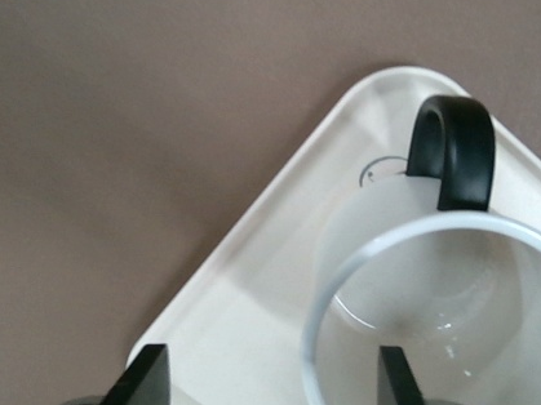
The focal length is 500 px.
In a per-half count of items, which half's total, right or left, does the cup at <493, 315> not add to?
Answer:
Left
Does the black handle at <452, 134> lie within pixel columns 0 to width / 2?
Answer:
No
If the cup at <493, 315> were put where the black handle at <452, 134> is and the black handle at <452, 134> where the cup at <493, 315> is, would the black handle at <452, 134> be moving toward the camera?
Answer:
No
